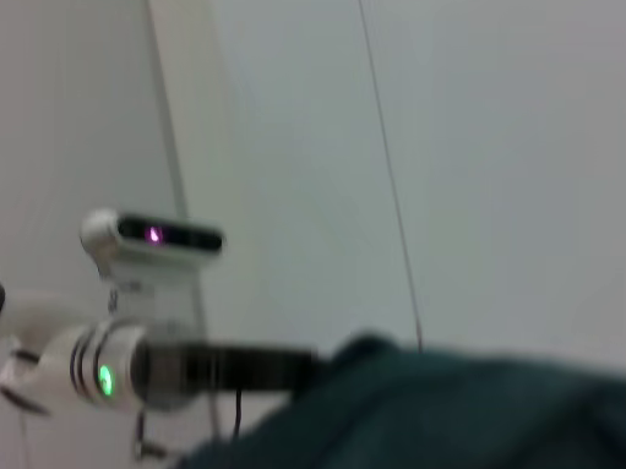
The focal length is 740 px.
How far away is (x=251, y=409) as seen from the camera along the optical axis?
1.25m

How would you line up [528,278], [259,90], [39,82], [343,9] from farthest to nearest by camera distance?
[39,82]
[259,90]
[343,9]
[528,278]

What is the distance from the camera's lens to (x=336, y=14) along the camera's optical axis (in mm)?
833

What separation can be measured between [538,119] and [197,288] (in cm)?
85.1

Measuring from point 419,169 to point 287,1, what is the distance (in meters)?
0.30

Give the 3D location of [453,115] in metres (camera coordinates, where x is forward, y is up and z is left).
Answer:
(0.704, 0.113, -0.134)

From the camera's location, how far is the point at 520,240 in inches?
26.07

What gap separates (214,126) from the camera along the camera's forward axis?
3.803 ft

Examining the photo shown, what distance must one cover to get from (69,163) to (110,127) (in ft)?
0.31

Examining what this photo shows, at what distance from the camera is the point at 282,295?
106.9cm

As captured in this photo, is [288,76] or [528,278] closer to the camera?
[528,278]

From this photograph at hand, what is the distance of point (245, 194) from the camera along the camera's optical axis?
1.11 m

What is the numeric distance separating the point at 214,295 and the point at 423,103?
0.66 meters

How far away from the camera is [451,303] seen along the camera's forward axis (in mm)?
755

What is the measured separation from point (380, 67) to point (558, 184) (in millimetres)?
254

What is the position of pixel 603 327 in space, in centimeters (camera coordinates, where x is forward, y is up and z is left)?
(60.2, -7.5, -23.5)

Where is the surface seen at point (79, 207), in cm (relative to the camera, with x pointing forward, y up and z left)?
(127.1, 4.6, 39.8)

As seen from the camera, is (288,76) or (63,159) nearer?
(288,76)

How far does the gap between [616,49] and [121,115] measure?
936 millimetres

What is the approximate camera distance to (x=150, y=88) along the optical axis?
1318mm

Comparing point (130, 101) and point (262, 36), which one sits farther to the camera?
point (130, 101)

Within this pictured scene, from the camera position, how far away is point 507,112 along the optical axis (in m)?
0.65

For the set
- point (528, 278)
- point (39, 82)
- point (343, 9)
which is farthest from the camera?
point (39, 82)
